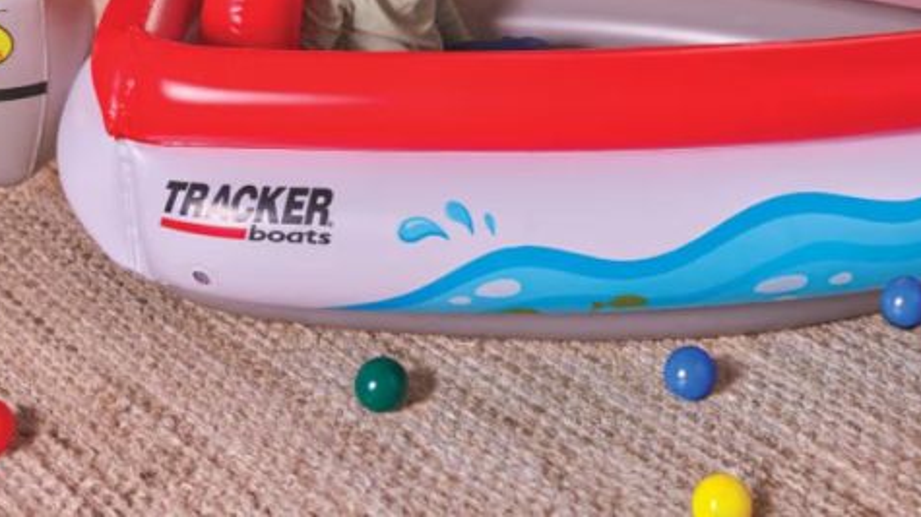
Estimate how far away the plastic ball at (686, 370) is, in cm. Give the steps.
Edge pixels: (689, 345), (689, 401)
Physical size ≈ 5.6 cm
Size in pixels = 401 - 345 = 56 px
Focal length ≈ 1820 px
Distance from the camera = focal length * physical size / size in pixels = 1820 * 5.6 / 56 = 182.0 cm
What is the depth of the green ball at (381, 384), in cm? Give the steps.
Edge pixels: (381, 355), (381, 413)
Physical size ≈ 5.7 cm
Size in pixels = 413 - 355 = 58 px
Distance from the camera = focal length * physical size / size in pixels = 1820 * 5.7 / 58 = 178.9 cm
